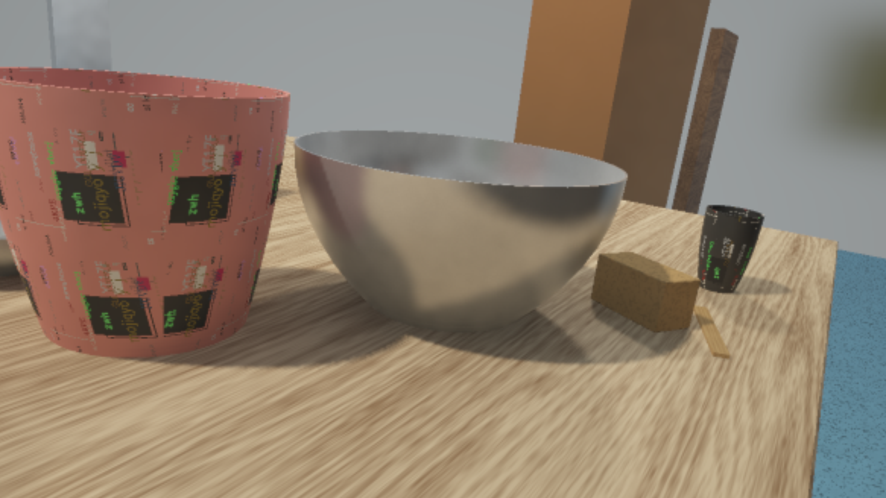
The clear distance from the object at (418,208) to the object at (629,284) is 3.3 centimeters.
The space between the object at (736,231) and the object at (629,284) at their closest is 9.3 centimeters.
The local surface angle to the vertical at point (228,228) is 10°.
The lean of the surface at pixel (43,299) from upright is 13°.
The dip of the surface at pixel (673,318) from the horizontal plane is 90°.
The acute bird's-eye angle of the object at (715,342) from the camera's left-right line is 78°.
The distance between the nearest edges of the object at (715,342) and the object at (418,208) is 11.0 centimeters.
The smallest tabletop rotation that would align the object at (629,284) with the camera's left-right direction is 62°.
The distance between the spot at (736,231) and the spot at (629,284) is 14.3 centimeters.
